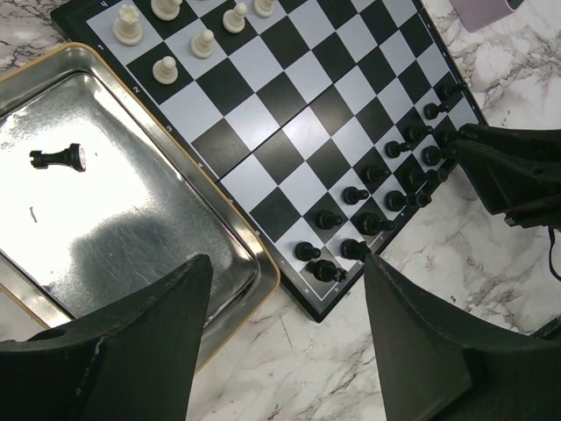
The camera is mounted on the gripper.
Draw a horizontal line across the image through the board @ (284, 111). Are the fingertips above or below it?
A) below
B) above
A
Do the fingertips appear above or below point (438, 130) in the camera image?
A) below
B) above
A
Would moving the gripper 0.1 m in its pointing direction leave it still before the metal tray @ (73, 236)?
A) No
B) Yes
A
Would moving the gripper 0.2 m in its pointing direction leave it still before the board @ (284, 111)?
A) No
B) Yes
A
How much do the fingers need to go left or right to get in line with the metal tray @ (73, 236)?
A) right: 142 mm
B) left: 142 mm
B
